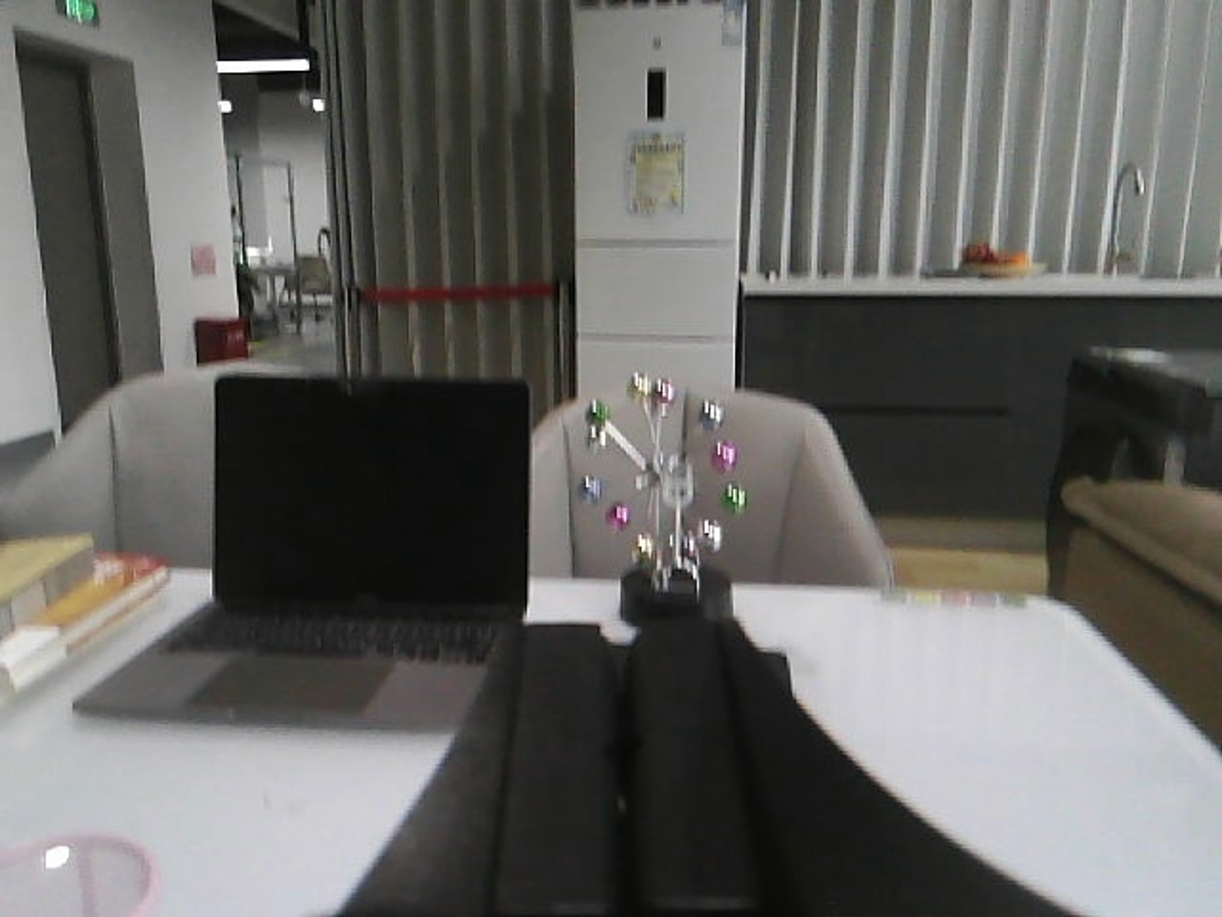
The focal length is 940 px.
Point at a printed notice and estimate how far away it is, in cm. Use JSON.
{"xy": [659, 172], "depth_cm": 334.5}
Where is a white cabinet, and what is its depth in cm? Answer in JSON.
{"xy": [659, 115], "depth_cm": 328.6}
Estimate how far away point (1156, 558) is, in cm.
145.2
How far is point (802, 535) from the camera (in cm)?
106.3
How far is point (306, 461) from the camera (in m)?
0.884
